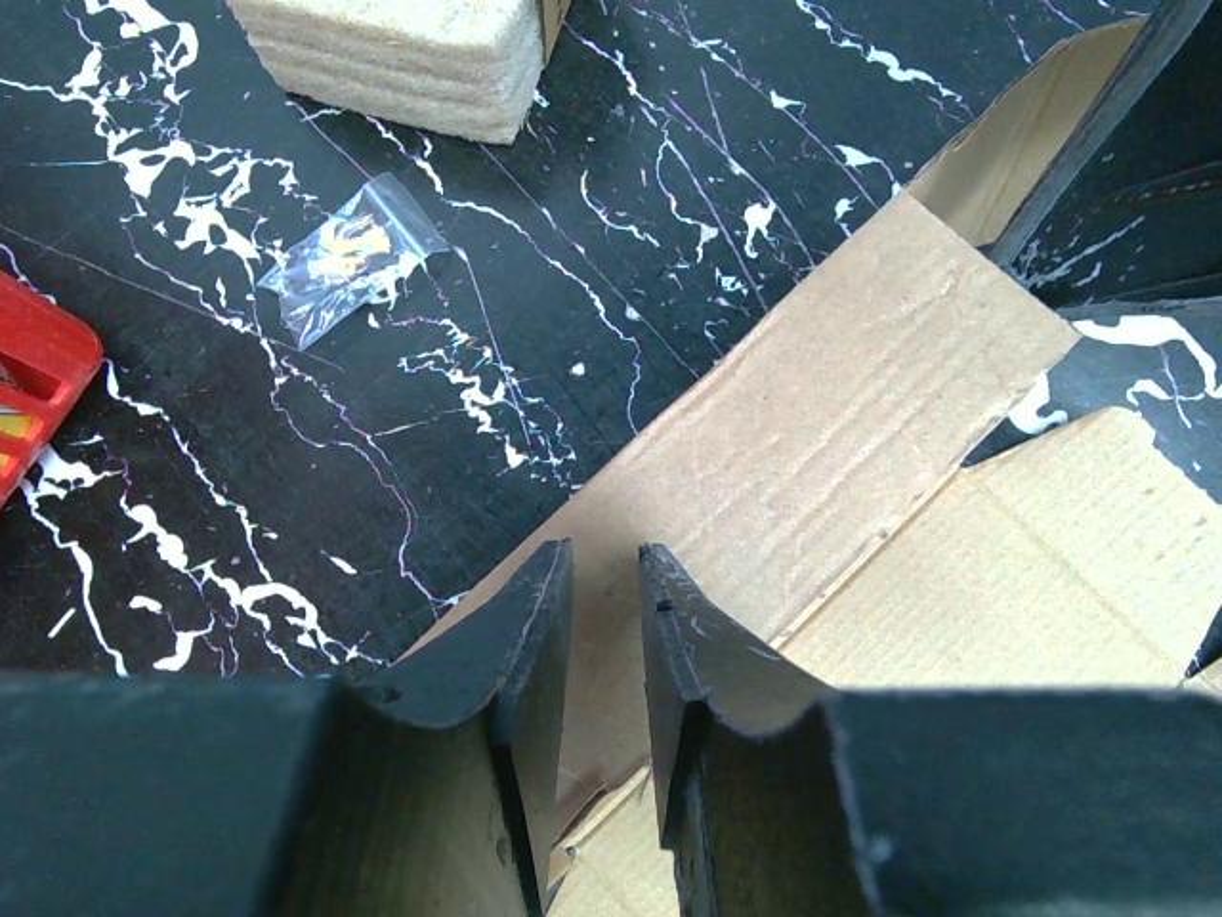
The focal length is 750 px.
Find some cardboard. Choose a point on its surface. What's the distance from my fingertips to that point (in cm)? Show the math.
Where the fingertips would meet: at (604, 562), depth ~ 14.9 cm
Cardboard: at (804, 449), depth ~ 15.5 cm
Forward = object depth - fingertip depth = 15.5 - 14.9 = 0.6 cm
Right of the fingertips ~ 4.2 cm
Down from the fingertips ~ -2.3 cm
Total distance = sqrt(forward**2 + right**2 + down**2) = sqrt(0.6**2 + 4.2**2 + (-2.3)**2) = 4.8 cm
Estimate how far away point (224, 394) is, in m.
0.261
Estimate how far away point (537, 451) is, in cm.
25.0
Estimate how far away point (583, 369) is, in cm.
25.5
